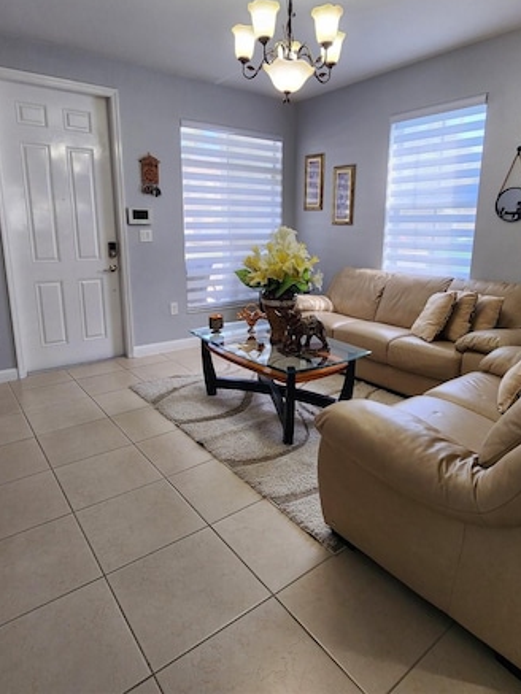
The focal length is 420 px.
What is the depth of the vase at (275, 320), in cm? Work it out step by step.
Endpoints: (277, 298), (277, 345)
Actual size: about 28.9 cm
Apparent size = 345 - 298 = 47 px
Distance from the camera = focal length * actual size / apparent size = 420 * 28.9 / 47 = 258.3 cm
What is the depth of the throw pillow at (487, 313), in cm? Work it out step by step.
Endpoints: (491, 295), (483, 330)
Actual size: about 25.6 cm
Apparent size = sqrt((491 - 483)^2 + (330 - 295)^2) = 36 px
Distance from the camera = focal length * actual size / apparent size = 420 * 25.6 / 36 = 298.7 cm
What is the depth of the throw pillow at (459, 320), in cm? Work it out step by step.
Endpoints: (470, 292), (452, 342)
Actual size: about 38.1 cm
Apparent size = sqrt((470 - 452)^2 + (342 - 292)^2) = 53 px
Distance from the camera = focal length * actual size / apparent size = 420 * 38.1 / 53 = 301.9 cm
